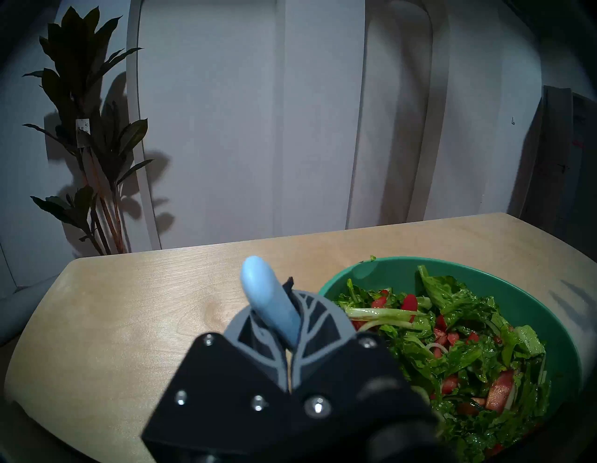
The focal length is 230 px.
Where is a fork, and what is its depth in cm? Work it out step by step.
Position in the image: (273, 305)
Opposite edges: (255, 312), (287, 293)
Size in the image = √((287 − 255)² + (312 − 293)²) = 37 px
Physical size ≈ 1.6 cm
Depth = focal length × physical size / size in the image = 230 × 1.6 / 37 = 9.9 cm
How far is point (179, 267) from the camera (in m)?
0.349
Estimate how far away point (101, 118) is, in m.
0.893
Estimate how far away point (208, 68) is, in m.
1.178
